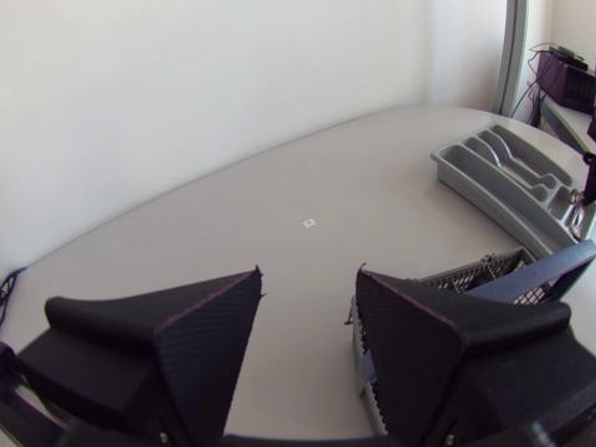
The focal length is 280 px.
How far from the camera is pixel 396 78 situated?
0.723 m

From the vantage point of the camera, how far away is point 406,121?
0.701m

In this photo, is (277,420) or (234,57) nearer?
(277,420)

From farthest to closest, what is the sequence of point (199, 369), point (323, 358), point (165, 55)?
1. point (165, 55)
2. point (323, 358)
3. point (199, 369)

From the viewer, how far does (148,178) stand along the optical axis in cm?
57.6

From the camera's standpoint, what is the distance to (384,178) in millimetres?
547

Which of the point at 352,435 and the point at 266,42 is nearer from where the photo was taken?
the point at 352,435

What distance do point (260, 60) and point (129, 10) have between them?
30.6cm

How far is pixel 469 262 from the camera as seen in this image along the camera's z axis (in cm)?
38.3

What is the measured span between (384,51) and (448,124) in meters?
0.274

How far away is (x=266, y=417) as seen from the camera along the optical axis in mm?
280

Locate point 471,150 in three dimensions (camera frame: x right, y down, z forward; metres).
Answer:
(0.352, -0.142, 0.480)

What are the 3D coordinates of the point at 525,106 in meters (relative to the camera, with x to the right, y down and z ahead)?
(1.146, -0.566, 0.976)

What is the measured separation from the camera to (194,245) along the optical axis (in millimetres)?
488

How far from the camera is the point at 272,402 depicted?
29.3cm

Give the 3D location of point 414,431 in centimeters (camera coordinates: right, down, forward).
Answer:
(2.7, 5.1, 5.0)

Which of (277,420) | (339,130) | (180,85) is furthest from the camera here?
(339,130)

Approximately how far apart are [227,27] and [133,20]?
197mm

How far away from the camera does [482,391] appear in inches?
1.15

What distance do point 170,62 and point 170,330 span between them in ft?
1.872

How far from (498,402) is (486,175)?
22.55 inches

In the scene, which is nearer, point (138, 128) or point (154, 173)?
point (138, 128)

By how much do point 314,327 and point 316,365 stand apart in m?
0.055
